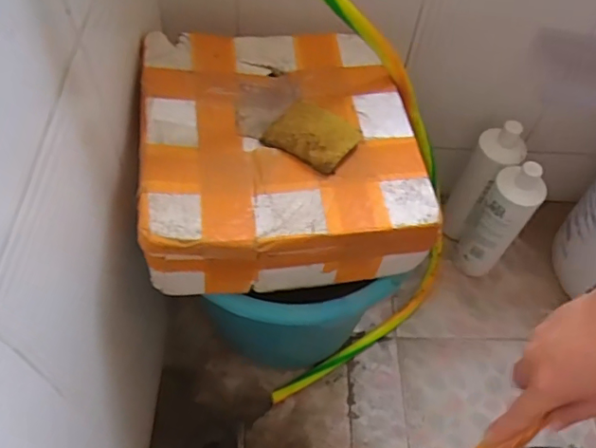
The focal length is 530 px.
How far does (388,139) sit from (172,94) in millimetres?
245

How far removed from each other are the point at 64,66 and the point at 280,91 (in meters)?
0.267

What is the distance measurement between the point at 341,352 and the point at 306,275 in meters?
0.351

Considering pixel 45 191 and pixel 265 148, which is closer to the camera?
pixel 45 191

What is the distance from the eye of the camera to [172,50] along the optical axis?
2.047ft

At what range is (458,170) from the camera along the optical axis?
96.8 cm

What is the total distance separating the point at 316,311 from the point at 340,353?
1.045 feet

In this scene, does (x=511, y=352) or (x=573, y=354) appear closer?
(x=573, y=354)

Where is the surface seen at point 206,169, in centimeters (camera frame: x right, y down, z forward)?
(-9.3, -5.5, 54.0)

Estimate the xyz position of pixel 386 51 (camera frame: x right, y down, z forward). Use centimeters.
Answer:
(9.9, -19.4, 60.0)

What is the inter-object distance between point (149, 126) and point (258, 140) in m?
0.115

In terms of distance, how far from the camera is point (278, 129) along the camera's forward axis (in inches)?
22.66

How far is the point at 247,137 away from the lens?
585 millimetres

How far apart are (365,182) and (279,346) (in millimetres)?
417

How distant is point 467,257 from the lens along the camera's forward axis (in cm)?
94.1

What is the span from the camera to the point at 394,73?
2.051ft

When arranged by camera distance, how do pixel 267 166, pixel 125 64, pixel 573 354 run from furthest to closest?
1. pixel 125 64
2. pixel 267 166
3. pixel 573 354

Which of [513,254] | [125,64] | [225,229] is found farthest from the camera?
[513,254]

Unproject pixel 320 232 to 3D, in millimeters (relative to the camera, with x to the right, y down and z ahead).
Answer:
(22, 8, 510)

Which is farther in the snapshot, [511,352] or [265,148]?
[511,352]

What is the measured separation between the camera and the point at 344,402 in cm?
83.4

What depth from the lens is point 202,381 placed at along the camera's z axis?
0.843m

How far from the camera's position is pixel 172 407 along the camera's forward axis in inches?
32.04
